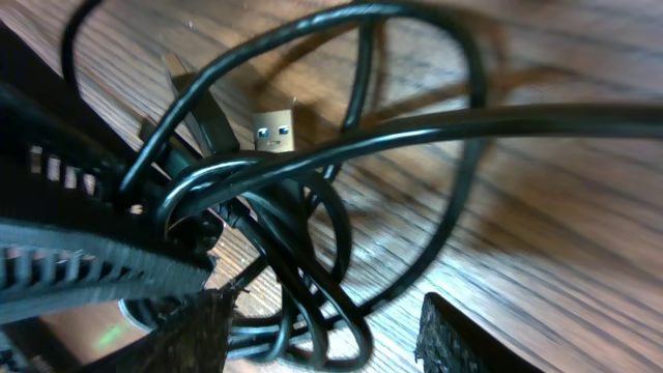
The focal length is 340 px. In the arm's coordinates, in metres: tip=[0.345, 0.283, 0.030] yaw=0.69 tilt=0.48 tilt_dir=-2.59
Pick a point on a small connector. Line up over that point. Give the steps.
Small connector: pixel (272, 123)
Where the gripper would land: (327, 308)
Gap right in the image: about -0.023 m
Gap up in the image: about 0.048 m
Image right, in the arm's axes = (cos(yaw), sin(yaw)) = (cos(0.69), sin(0.69)) = (0.771, 0.637)
Image up, in the arm's axes = (-sin(yaw), cos(yaw)) = (-0.637, 0.771)
Move = gap right * image right + gap up * image up = -0.023 * (0.771, 0.637) + 0.048 * (-0.637, 0.771) = (-0.048, 0.022) m
Goal = tip + move = (0.345, 0.283) + (-0.048, 0.022) = (0.297, 0.305) m
Length of the move = sqrt((-0.048)^2 + 0.022^2) = 0.053 m
Lined up before the move (within 0.02 m)? 0.053 >= 0.02, so no
